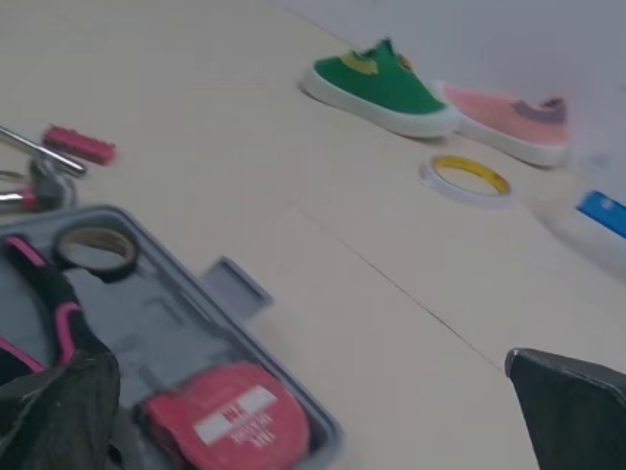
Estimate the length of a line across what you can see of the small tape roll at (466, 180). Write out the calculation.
Actual size ≈ 9.0 cm
Edges: (424, 167), (512, 196)
Apparent size = √((512 - 424)² + (196 - 167)²) = 93 px
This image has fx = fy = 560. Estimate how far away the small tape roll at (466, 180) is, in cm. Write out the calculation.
Depth = focal length · actual size / apparent size = 560 · 9.0 / 93 = 54.2 cm
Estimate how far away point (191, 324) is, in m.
0.28
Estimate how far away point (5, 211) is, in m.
0.33
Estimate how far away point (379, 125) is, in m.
0.60
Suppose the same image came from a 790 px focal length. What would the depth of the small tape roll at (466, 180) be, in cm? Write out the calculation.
Depth = focal length · actual size / apparent size = 790 · 9.0 / 93 = 76.5 cm
